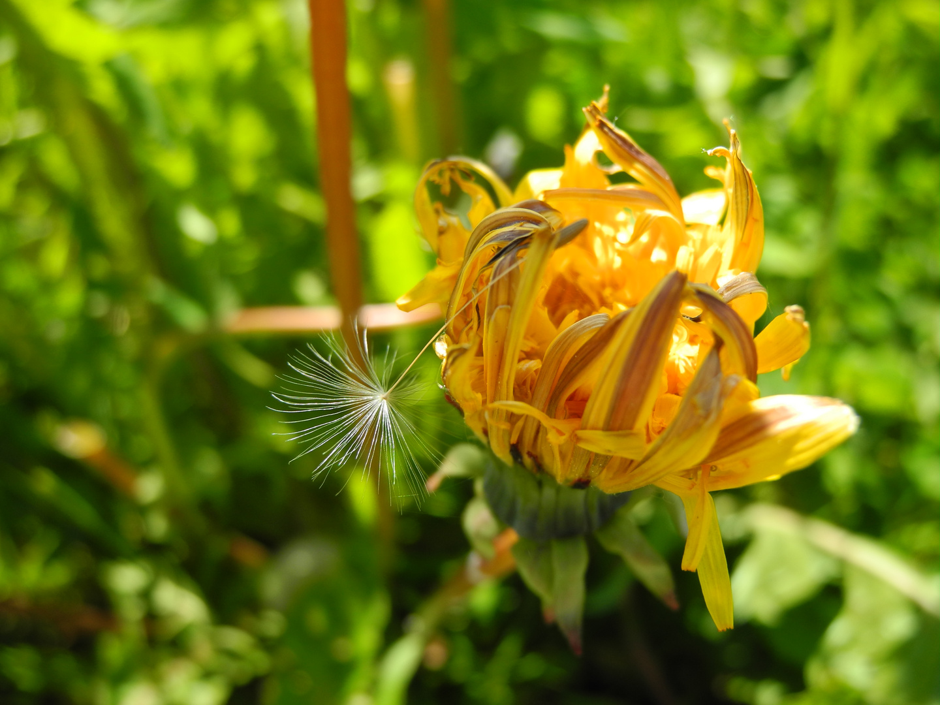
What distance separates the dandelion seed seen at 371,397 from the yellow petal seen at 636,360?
15 mm.
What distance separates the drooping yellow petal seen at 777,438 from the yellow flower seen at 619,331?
8 mm.
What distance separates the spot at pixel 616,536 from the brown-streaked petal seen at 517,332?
13 mm.
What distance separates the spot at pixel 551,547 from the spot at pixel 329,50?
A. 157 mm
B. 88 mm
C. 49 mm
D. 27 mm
D.
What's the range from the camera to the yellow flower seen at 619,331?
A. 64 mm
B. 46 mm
B.
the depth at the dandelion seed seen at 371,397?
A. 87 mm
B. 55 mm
B.
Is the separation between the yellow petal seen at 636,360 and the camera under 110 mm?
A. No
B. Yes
B.
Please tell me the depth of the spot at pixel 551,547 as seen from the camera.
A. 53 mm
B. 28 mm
A.
